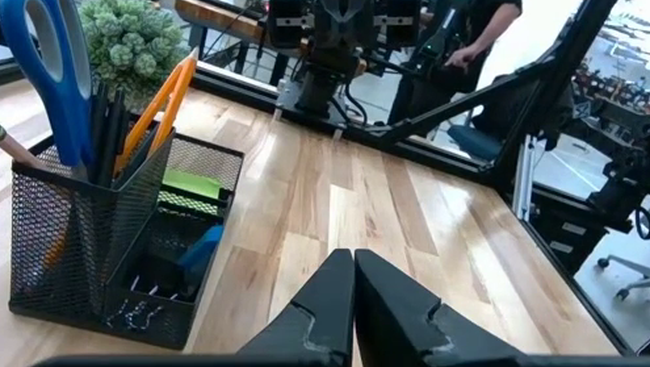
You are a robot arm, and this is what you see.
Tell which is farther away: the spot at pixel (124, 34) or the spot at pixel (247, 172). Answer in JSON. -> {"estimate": "spot at pixel (247, 172)"}
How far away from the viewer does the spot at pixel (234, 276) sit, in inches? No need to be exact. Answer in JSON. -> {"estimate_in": 13}
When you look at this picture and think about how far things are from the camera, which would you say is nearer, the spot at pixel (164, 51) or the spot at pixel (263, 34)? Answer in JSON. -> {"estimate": "spot at pixel (164, 51)"}
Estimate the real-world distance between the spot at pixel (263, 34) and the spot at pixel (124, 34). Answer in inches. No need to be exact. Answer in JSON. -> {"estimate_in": 51}
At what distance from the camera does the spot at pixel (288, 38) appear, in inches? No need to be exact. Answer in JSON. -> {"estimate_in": 22}
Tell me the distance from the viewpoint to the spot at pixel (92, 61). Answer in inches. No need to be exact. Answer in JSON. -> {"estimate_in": 16}
